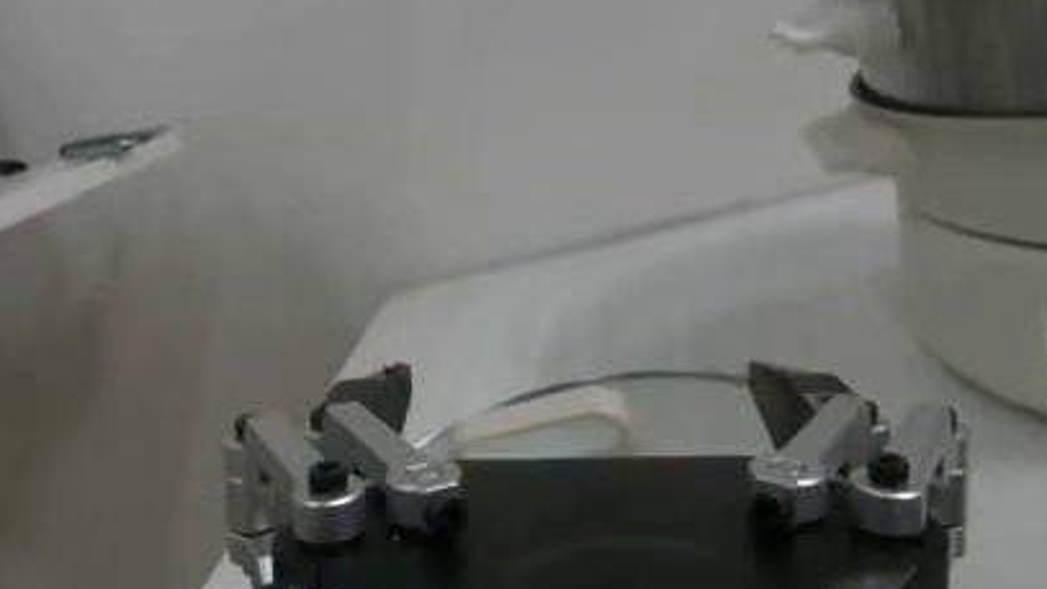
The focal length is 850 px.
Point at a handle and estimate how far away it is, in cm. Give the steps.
Location: (847, 27)
Opposite edges: (786, 20), (899, 31)
Apparent size = √((899 − 786)² + (31 − 20)²) = 114 px
Real size ≈ 5.5 cm
Distance = focal length × real size / apparent size = 850 × 5.5 / 114 = 41.0 cm
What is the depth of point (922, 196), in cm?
39.5
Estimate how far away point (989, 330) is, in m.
0.38
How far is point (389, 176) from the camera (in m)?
0.79
